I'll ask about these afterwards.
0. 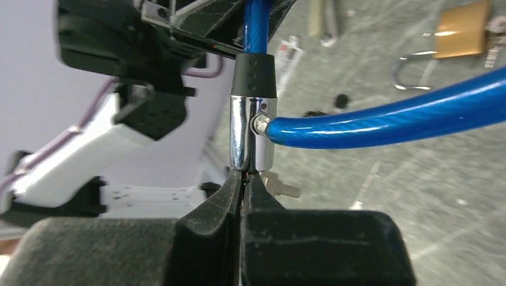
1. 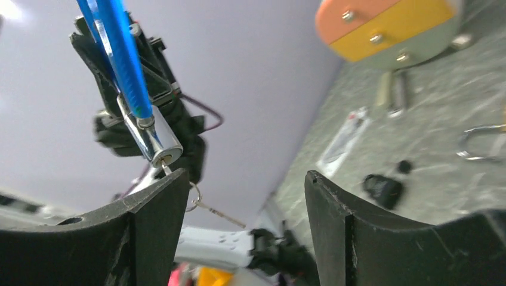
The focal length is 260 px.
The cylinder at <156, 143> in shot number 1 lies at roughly 17 centimeters from the camera.
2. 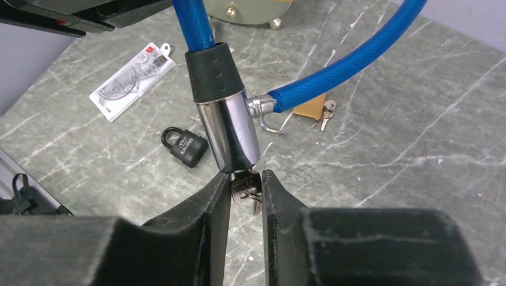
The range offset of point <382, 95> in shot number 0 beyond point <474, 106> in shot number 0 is 36 centimeters.
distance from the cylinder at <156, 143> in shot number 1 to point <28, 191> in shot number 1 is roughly 86 centimeters
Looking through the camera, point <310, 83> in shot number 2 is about 13 centimeters away.
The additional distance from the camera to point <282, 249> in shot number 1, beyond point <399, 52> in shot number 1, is 10 centimeters.
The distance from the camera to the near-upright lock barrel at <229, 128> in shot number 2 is 12 centimeters.
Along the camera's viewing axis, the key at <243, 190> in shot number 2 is 14 centimeters out.
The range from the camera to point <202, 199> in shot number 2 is 10 centimeters.
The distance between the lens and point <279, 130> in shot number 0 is 11 centimeters.
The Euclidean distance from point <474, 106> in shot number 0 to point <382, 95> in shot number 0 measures 39 centimeters.
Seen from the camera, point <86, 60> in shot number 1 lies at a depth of 18 centimeters.
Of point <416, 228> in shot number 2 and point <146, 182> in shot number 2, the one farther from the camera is point <146, 182> in shot number 2.
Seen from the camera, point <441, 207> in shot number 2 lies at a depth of 42 centimeters.
